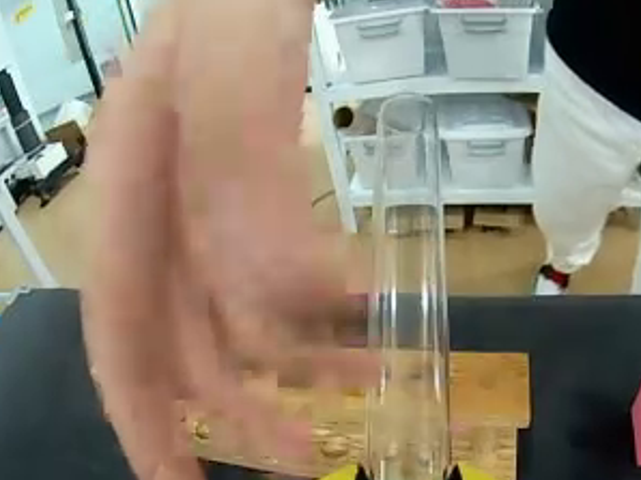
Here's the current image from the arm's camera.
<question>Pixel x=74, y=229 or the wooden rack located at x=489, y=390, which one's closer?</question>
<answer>The wooden rack located at x=489, y=390.</answer>
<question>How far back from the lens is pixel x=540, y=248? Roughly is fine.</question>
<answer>About 1.4 m.</answer>
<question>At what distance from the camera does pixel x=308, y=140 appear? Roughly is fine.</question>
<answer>About 2.5 m.</answer>
